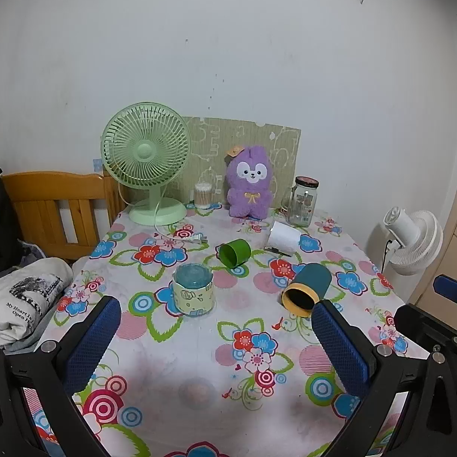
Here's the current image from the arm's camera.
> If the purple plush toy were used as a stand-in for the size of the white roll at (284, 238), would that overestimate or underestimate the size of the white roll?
Overestimate
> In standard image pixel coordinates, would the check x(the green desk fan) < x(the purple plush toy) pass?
Yes
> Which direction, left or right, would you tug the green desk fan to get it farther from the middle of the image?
Left
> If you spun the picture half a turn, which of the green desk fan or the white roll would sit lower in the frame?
The green desk fan
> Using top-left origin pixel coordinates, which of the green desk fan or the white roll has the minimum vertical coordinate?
The green desk fan
